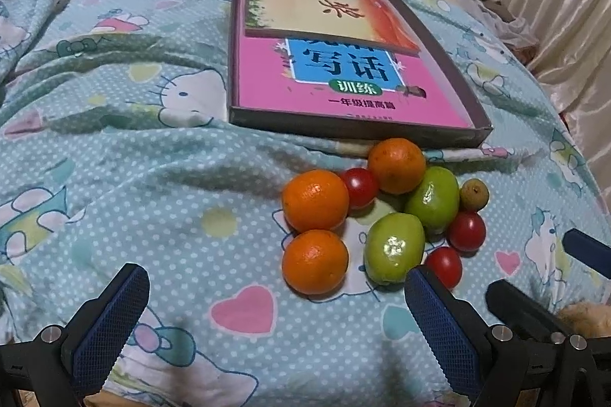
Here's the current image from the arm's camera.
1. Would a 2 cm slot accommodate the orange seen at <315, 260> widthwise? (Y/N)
N
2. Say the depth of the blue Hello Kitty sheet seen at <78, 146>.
18.8 cm
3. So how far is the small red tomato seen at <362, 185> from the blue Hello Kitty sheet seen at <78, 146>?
20.2 cm
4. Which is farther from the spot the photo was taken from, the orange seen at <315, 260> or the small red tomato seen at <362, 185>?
the small red tomato
